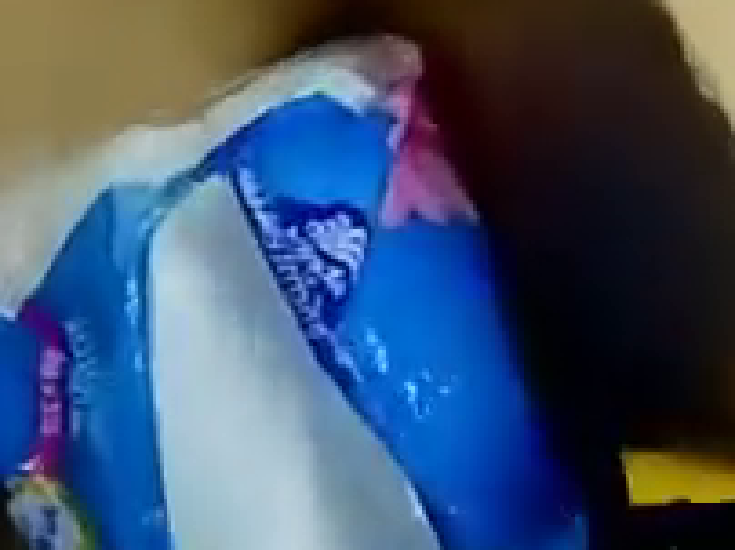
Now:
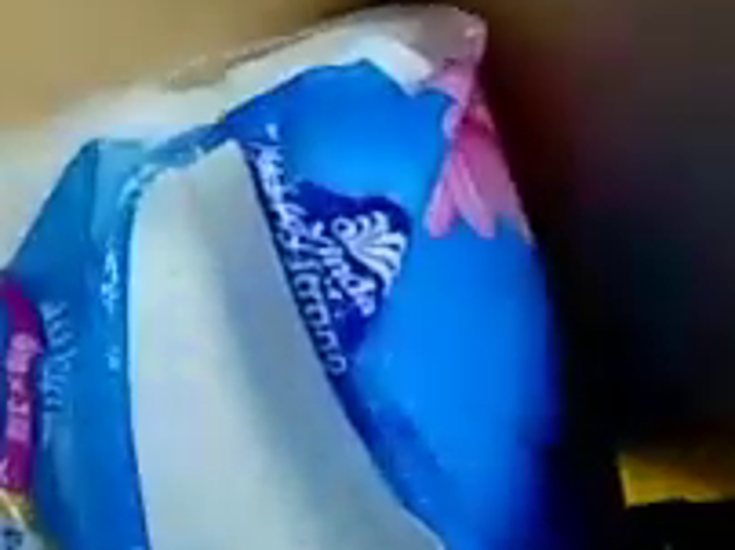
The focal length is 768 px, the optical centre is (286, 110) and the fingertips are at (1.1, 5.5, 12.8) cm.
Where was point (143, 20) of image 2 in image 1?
[127, 54]
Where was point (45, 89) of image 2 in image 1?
[46, 120]
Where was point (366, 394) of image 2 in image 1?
[335, 358]
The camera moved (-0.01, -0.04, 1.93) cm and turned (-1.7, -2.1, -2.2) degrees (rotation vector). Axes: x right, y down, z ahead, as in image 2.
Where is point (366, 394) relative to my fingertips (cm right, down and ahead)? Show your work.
Match in image 1: (335, 358)
Lens distortion: too large to triangulate
Estimated depth ≈ 7.1 cm
Right of the camera ≈ 0.8 cm
Down from the camera ≈ 2.8 cm
Offset = (right, down, depth) − fingertips = (0.8, 2.8, 7.1) − (1.1, 5.5, 12.8) = (-0.3, -2.7, -5.7) cm
Is that point where the fingertips would close? no
